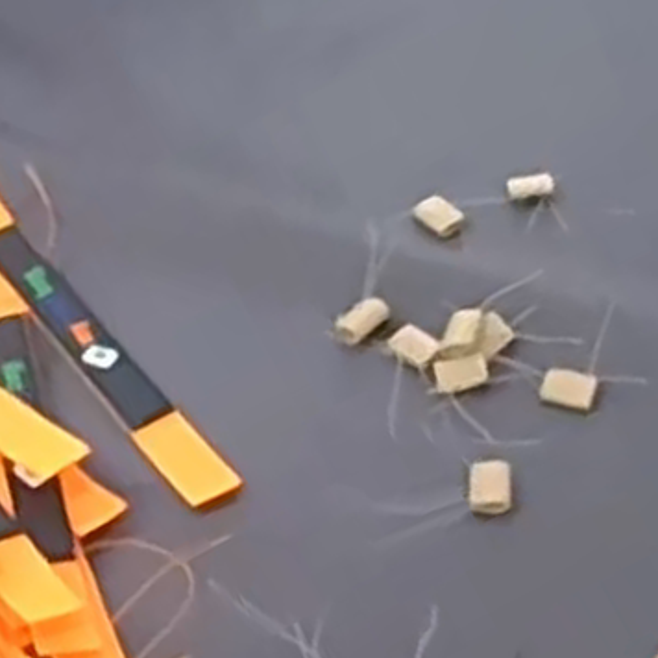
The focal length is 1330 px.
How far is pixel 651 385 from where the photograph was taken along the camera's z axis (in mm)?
488

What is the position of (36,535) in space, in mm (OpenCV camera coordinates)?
(-98, 70, 460)

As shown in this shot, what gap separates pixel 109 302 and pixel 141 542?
123mm

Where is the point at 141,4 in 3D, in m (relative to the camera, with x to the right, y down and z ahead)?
(-0.089, -0.156, 0.689)

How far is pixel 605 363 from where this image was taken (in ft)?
1.637

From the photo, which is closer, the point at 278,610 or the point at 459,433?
the point at 278,610

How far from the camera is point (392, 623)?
16.97 inches

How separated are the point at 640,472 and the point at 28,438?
21.9 cm

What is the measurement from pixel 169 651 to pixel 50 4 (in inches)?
14.77

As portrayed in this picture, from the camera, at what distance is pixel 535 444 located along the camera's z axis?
47.7 centimetres

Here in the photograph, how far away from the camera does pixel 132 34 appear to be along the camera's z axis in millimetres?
669

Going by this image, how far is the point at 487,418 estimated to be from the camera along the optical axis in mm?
491

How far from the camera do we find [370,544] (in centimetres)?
45.7

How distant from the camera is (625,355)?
1.635 ft

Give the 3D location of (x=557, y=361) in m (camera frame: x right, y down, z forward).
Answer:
(0.087, 0.012, 0.508)

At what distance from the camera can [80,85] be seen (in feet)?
2.123

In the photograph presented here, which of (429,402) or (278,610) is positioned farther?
(429,402)

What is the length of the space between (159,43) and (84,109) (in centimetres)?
5.4

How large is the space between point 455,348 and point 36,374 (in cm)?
16.2

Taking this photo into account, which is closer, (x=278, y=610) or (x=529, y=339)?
(x=278, y=610)

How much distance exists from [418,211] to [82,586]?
0.729 ft
